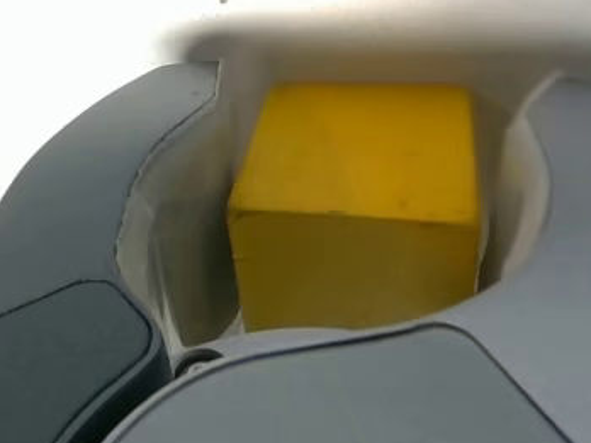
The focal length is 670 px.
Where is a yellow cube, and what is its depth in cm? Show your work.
Position in the image: (355, 226)
Endpoints: (227, 208), (477, 201)
Span in the image = √((477 - 227)² + (208 - 201)²) = 250 px
Actual span ≈ 4.0 cm
Distance = focal length × actual span / span in the image = 670 × 4.0 / 250 = 10.7 cm
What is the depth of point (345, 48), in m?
0.132
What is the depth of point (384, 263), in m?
0.108
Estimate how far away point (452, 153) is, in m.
0.114
